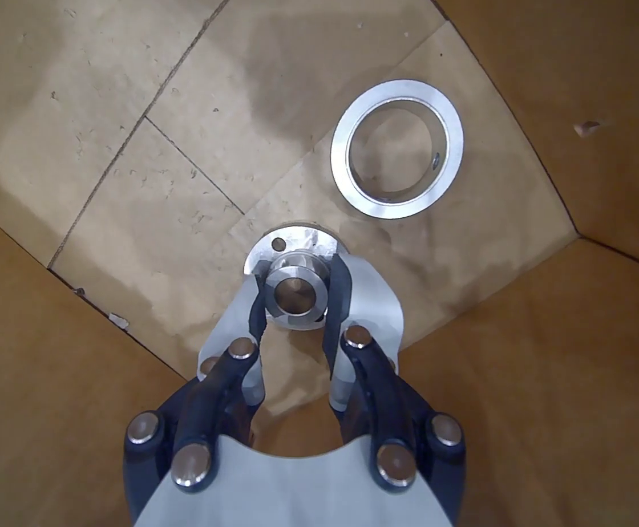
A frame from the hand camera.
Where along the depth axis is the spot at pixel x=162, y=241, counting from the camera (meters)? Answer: I'd estimate 0.150 m.
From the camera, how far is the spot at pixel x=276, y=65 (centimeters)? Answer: About 12.1 cm.
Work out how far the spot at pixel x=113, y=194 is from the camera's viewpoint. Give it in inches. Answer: Roughly 5.5 in.
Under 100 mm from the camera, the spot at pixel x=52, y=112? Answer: No
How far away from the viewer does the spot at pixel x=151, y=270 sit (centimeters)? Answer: The camera is 15.6 cm from the spot at pixel x=151, y=270.
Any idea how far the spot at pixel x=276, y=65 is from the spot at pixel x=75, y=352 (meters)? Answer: approx 0.184 m
